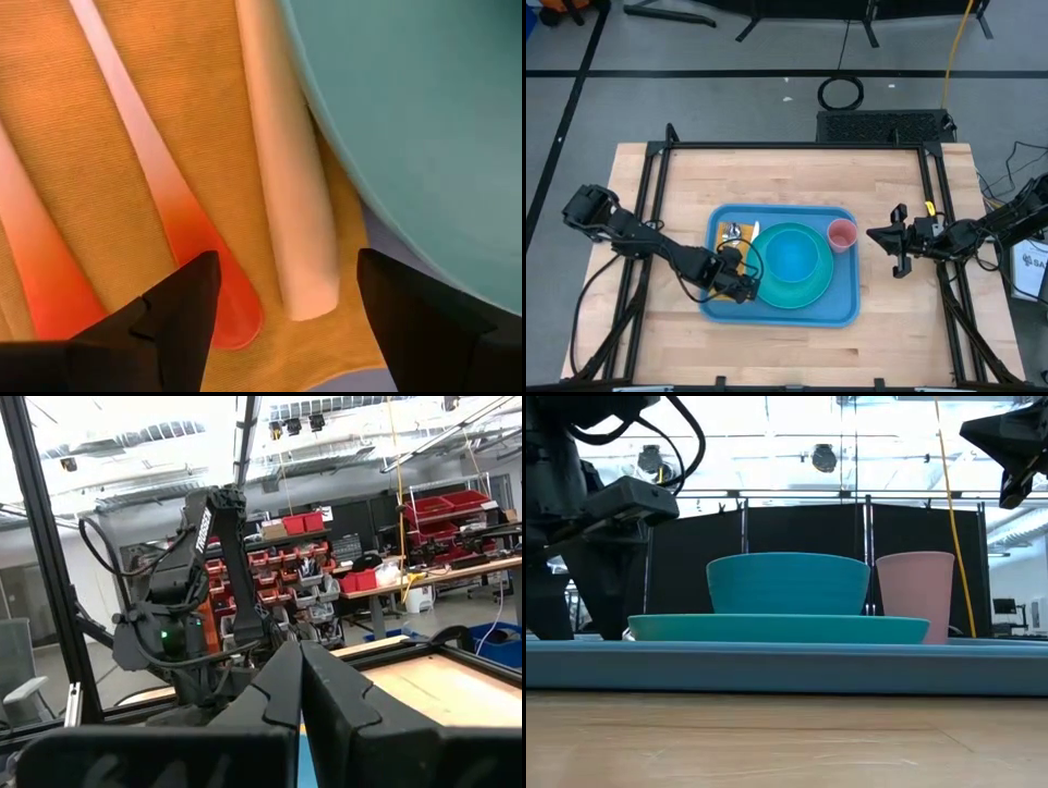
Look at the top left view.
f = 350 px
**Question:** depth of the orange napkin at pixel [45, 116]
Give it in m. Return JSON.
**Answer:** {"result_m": 0.092}

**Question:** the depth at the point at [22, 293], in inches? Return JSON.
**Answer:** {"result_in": 3.9}

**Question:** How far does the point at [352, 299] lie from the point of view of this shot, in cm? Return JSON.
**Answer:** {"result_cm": 12.6}

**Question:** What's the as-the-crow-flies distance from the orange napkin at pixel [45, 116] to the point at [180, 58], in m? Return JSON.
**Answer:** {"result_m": 0.039}

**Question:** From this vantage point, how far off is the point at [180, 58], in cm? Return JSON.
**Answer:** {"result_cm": 9.8}

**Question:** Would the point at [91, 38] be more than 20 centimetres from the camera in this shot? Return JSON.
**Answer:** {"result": false}

